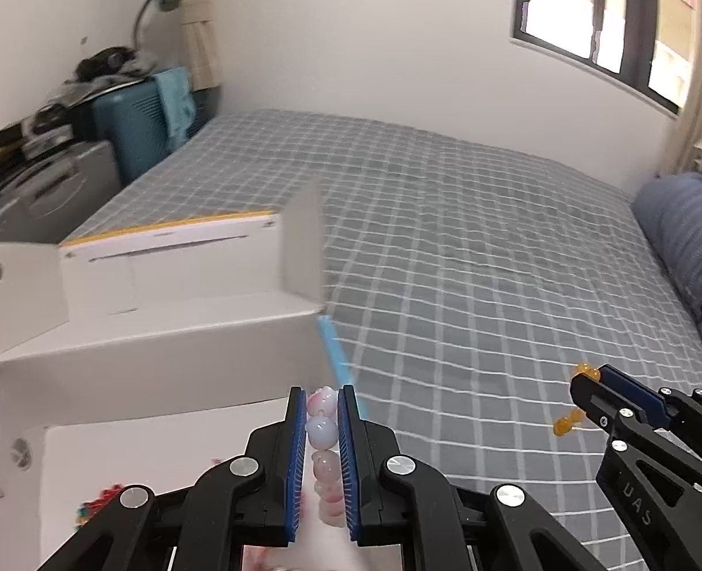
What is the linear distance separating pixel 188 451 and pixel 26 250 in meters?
0.316

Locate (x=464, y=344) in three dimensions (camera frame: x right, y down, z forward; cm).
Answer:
(15.2, 7.6, 45.1)

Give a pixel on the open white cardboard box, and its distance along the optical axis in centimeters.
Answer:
[161, 364], 27.1 centimeters

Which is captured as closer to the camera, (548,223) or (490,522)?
(490,522)

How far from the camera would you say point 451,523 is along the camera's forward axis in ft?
0.186

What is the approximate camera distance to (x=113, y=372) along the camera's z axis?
25.6 centimetres

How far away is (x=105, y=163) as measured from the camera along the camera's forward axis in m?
0.713

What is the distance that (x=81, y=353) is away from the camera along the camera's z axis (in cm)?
23.1

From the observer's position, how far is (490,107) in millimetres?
982

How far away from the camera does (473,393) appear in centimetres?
38.8

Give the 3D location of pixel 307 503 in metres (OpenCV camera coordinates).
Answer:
(-0.036, 0.193, 0.271)

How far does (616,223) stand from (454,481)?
960 mm

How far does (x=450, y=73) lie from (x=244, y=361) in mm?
1067

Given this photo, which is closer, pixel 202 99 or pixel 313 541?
pixel 313 541

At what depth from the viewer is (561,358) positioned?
1.466 feet

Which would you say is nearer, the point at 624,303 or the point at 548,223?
the point at 624,303

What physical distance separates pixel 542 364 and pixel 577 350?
0.092 meters

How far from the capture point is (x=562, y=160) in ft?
3.329
